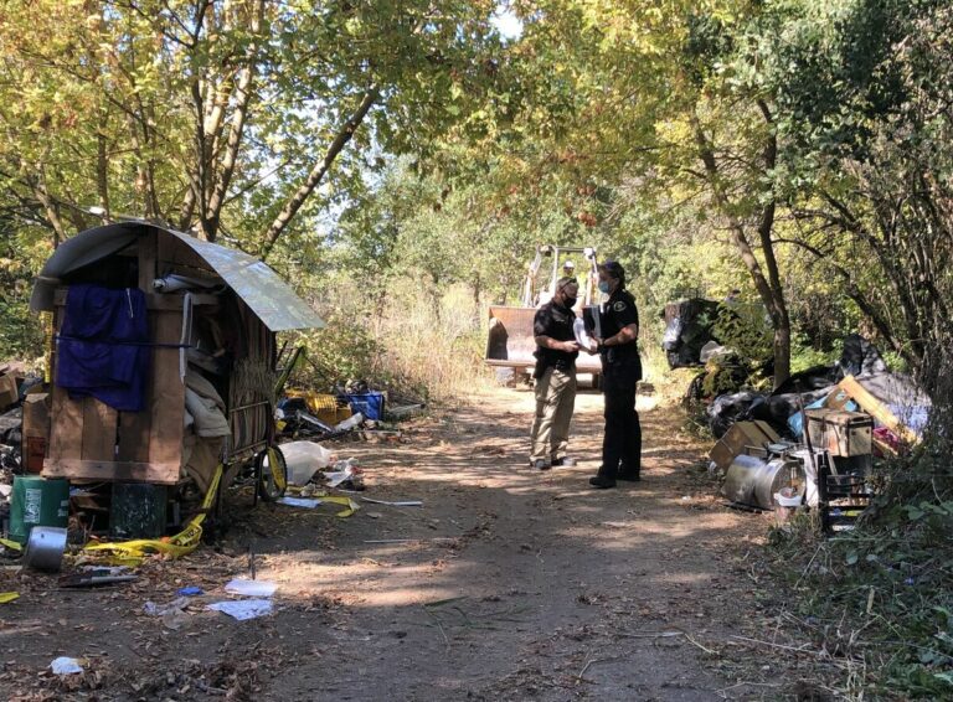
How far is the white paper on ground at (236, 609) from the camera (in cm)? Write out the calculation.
Edges: (208, 608), (273, 603)
True span: about 36.4 cm
Span in pixels = sqrt((273 - 208)^2 + (608 - 603)^2) = 65 px
Focal length: about 840 px
Distance from the camera = focal length * true span / span in pixels = 840 * 36.4 / 65 = 470.4 cm
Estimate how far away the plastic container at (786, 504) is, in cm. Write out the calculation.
Edges: (786, 487), (786, 525)
True span: about 29.3 cm
Span in pixels = 525 - 487 = 38 px
Distance from the camera = focal length * true span / span in pixels = 840 * 29.3 / 38 = 647.7 cm
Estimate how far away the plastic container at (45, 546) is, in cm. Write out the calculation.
Edges: (45, 526), (45, 572)
True span: about 27.5 cm
Span in pixels = 572 - 526 = 46 px
Distance from the camera = focal length * true span / span in pixels = 840 * 27.5 / 46 = 502.2 cm
